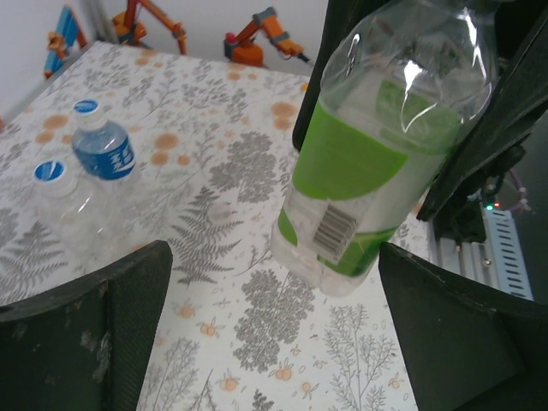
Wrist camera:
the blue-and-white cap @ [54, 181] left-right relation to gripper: left
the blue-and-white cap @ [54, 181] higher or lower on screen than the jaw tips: higher
